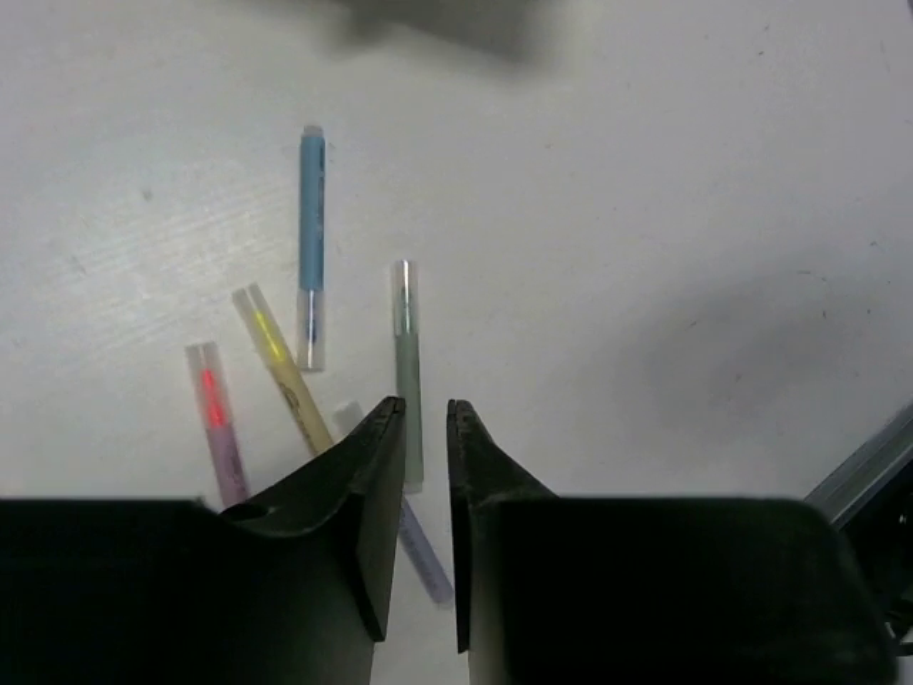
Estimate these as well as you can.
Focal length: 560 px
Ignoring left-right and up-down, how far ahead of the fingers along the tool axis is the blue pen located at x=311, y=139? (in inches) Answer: approx. 6.7in
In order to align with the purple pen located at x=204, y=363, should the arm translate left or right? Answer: left
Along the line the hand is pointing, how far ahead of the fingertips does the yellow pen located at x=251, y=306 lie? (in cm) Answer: approx. 9.9cm
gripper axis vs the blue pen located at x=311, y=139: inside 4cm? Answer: no
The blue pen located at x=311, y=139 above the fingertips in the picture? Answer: yes
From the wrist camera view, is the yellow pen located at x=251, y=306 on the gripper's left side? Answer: yes
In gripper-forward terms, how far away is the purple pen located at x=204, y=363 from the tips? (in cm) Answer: approx. 7.4cm
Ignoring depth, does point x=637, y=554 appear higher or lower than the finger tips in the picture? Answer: lower
